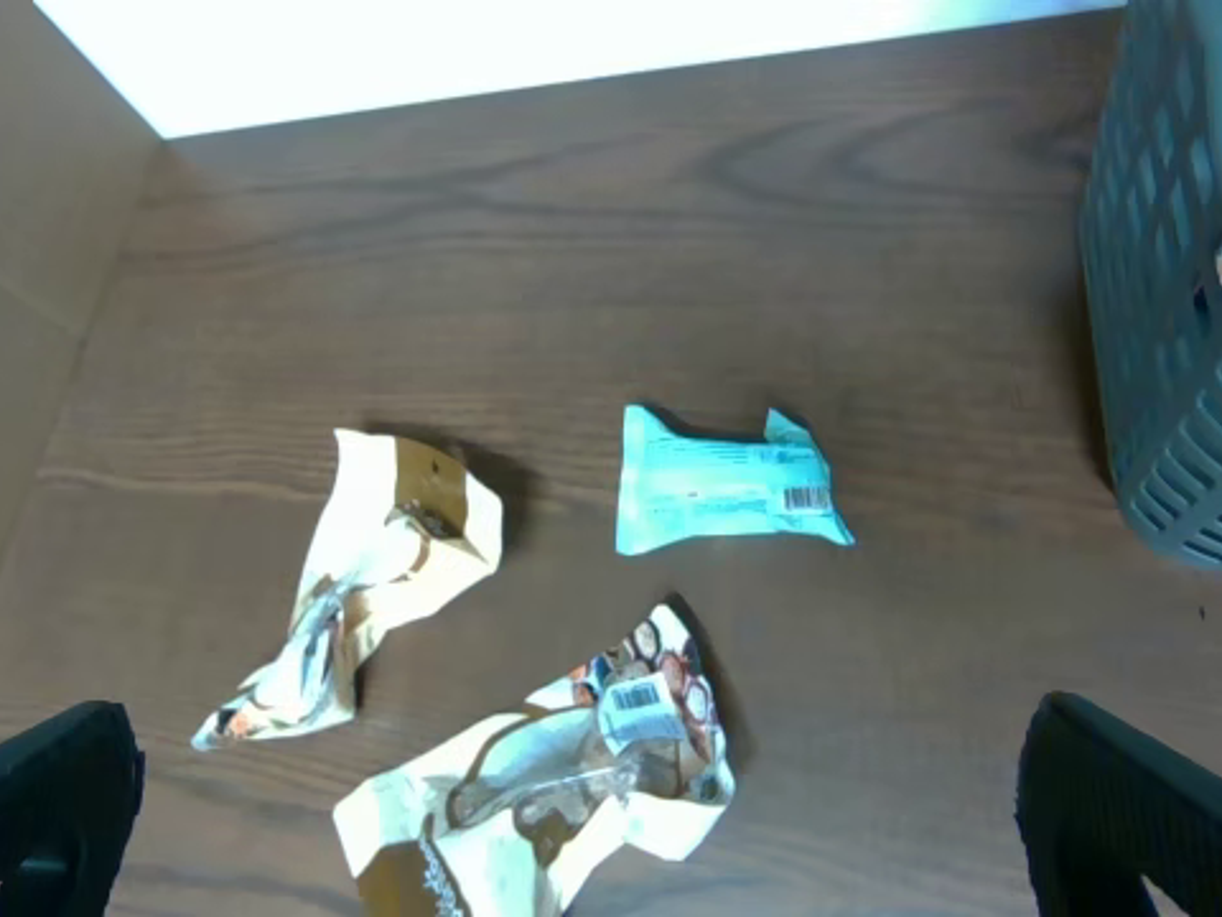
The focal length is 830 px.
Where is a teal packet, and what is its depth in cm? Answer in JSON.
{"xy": [706, 487], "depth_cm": 44.2}
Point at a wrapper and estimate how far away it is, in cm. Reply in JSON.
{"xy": [406, 538], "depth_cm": 47.6}
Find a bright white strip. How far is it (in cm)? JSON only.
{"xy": [220, 64], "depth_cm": 69.5}
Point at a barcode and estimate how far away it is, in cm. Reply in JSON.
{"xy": [803, 497], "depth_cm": 42.7}
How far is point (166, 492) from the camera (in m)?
0.613
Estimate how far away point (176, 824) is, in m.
0.508
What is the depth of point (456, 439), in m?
0.550
